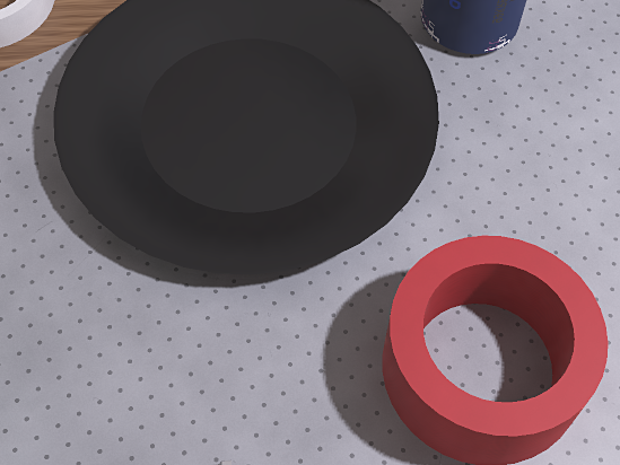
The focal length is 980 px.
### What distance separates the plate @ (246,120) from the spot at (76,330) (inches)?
6.5

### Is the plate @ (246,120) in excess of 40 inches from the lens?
nope

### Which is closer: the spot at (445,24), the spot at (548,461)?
spot at (548,461)

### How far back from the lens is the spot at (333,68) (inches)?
24.7

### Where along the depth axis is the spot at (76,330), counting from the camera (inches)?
21.2

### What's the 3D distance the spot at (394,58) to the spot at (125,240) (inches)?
8.1

